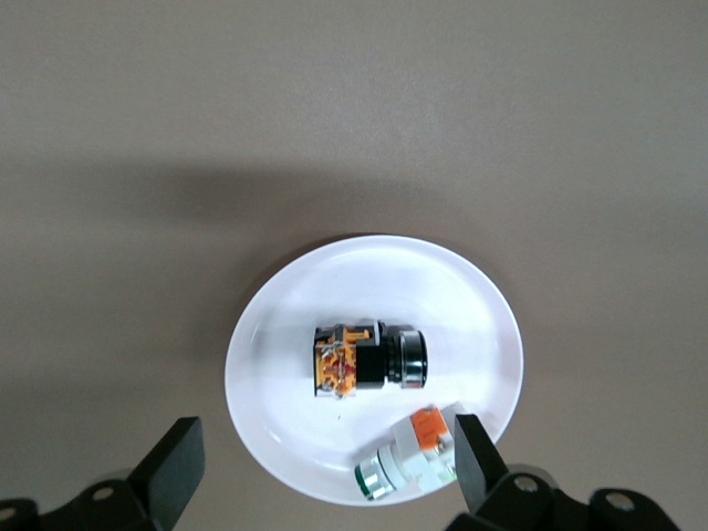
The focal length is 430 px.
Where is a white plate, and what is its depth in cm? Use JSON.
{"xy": [308, 439], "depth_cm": 28.7}
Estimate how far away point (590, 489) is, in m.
0.33
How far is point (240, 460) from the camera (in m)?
0.29
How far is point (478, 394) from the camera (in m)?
0.29
